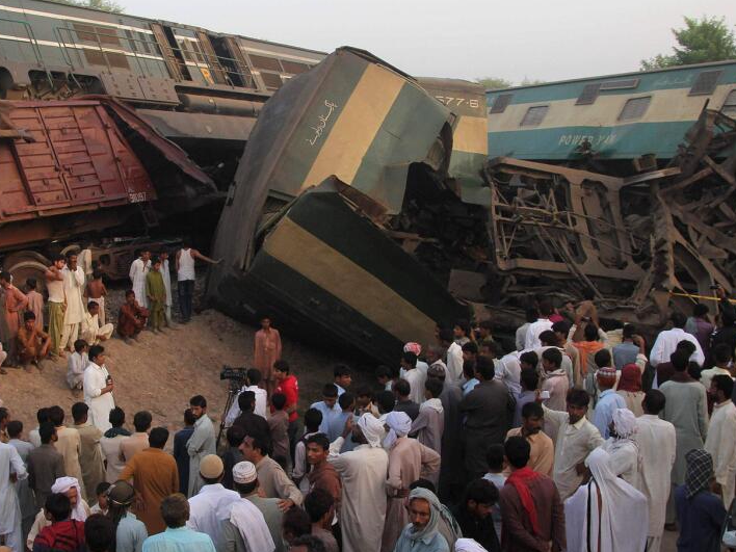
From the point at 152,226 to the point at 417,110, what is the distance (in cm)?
522

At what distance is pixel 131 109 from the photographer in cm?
1420

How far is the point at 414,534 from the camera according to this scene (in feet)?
14.8

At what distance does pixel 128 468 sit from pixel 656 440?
3.79m

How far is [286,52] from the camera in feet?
72.8

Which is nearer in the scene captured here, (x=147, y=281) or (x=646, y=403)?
(x=646, y=403)

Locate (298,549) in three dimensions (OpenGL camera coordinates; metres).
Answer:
(-0.35, -1.36, -3.97)

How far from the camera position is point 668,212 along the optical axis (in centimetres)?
1319

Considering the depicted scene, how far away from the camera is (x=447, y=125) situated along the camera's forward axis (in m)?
13.2

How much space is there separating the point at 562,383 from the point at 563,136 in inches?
481

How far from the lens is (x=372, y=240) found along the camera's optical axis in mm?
10465

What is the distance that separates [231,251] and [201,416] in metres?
5.06

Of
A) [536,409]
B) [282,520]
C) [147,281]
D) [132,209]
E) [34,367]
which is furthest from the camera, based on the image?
[132,209]

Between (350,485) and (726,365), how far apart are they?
13.3 feet

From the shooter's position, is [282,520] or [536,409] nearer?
[282,520]

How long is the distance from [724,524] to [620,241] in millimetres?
8753

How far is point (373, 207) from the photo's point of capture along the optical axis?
10.7 m

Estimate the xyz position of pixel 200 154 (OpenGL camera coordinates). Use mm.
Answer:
(-3534, 2564, -16586)

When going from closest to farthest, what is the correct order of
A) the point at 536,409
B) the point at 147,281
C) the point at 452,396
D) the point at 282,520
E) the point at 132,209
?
the point at 282,520 < the point at 536,409 < the point at 452,396 < the point at 147,281 < the point at 132,209

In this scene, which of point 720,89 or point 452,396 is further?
point 720,89

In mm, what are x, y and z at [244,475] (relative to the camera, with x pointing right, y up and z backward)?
(-756, -1222, -4859)

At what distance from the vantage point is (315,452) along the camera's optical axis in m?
5.37

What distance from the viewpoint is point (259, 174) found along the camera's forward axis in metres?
11.3
